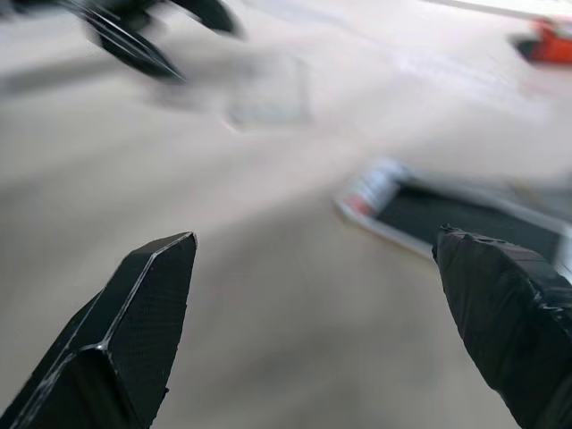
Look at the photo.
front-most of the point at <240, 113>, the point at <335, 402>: the point at <335, 402>
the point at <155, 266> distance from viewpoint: 73 millimetres
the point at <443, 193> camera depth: 183 millimetres
